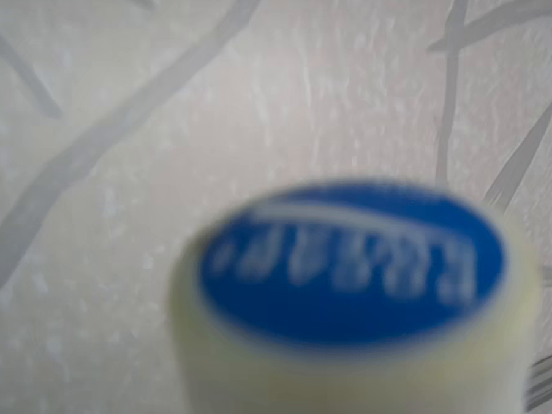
**Question:** Based on this photo, what's the distance between the spot at pixel x=13, y=17 and the spot at pixel x=180, y=117? (Unit: cm) Roughly is fine.
**Answer:** 11 cm.

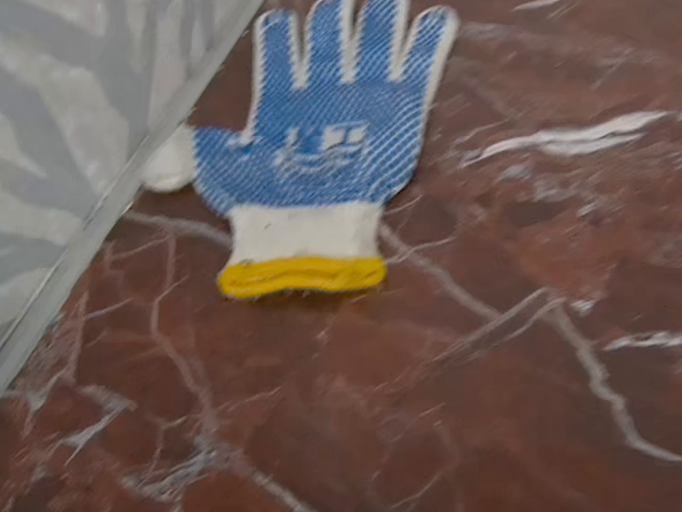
**Question:** Based on this photo, what's the distance between the spot at pixel x=292, y=116 and the spot at pixel x=421, y=272? (Unit: cm) Roughly is fine.
**Answer:** 12 cm.

